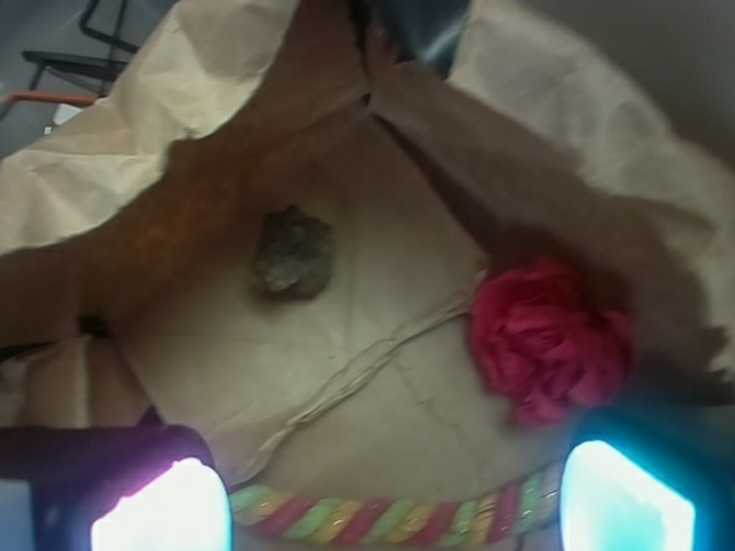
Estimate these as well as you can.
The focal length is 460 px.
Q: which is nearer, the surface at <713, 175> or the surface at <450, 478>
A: surface at <713, 175>
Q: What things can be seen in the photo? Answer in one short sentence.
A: There is a small rough lump like a rock, a red flower with a pale stem, and a striped twisted rope-like item.
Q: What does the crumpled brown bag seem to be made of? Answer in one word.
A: Paper
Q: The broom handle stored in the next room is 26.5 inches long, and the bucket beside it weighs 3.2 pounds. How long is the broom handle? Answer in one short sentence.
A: The broom handle is 26.5 inches long.
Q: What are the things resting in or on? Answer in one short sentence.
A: They are inside an open brown bag with crumpled edges.
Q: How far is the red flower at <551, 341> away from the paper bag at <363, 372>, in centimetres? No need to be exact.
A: 8
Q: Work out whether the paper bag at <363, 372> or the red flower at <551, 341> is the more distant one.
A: paper bag
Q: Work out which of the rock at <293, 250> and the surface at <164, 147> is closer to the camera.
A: surface at <164, 147>
